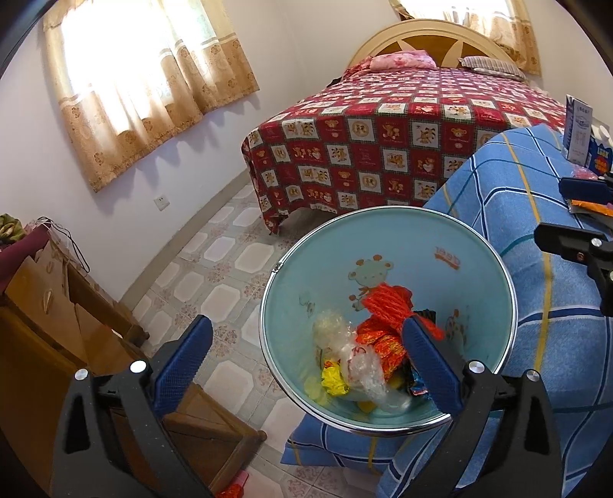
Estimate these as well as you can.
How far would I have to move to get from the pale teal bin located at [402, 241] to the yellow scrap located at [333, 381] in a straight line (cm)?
17.9
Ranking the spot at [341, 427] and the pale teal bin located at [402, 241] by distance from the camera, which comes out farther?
pale teal bin located at [402, 241]
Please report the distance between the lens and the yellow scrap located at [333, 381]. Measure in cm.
23.0
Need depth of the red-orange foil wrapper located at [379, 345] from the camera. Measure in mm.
262
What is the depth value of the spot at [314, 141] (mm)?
757
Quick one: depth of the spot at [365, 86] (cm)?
97.3
